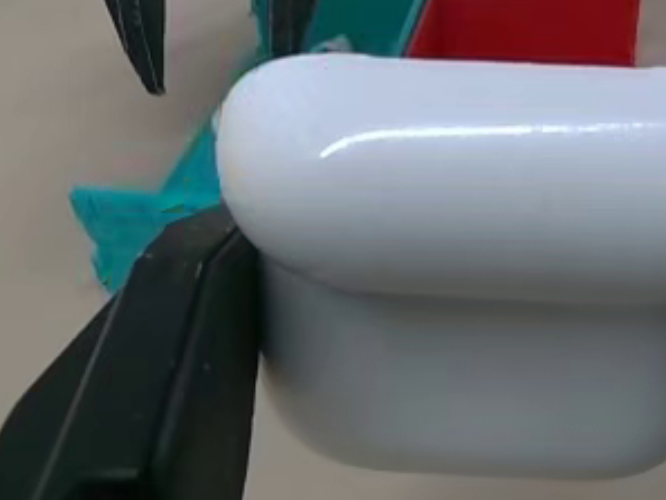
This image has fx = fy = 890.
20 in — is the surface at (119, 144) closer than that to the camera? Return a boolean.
True
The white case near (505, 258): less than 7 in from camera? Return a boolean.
True
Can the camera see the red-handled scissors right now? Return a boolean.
False
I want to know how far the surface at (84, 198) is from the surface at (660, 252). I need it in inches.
6.9 in
